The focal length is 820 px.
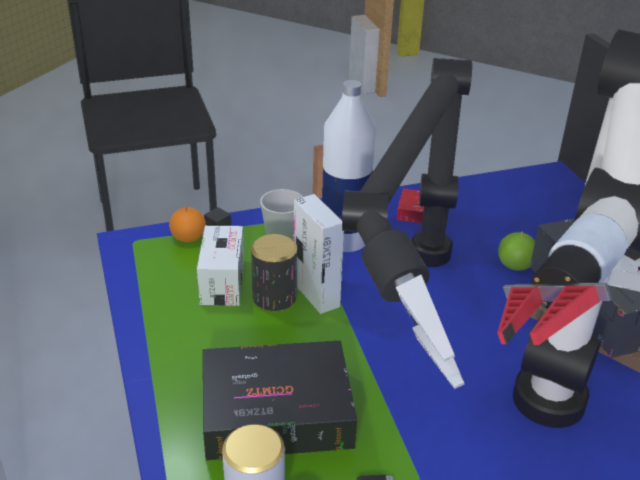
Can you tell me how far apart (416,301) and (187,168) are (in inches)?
106.34

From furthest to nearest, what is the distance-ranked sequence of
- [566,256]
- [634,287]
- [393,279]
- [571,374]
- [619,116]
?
1. [634,287]
2. [571,374]
3. [393,279]
4. [619,116]
5. [566,256]

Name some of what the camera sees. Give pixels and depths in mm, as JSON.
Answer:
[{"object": "box", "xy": [221, 265], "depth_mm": 1323}, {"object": "bottle", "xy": [347, 154], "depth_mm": 1373}]

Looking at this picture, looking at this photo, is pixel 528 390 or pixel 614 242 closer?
pixel 614 242

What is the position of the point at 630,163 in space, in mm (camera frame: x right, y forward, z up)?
(350, 923, 86)

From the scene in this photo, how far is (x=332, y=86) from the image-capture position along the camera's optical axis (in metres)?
4.263

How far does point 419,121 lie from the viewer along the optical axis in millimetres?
1229

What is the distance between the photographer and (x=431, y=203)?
4.567ft

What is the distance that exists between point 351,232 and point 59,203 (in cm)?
214.9

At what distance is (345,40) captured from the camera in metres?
4.777

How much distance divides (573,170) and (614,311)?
595mm

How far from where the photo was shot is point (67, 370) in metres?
2.543

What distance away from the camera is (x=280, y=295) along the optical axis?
1327 millimetres

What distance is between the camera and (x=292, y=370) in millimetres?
1159

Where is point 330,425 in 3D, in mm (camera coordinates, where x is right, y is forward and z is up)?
(14, 1087, -246)

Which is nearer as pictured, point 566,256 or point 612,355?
point 566,256

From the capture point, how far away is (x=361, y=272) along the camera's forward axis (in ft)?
4.735

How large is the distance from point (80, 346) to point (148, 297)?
1.371 meters
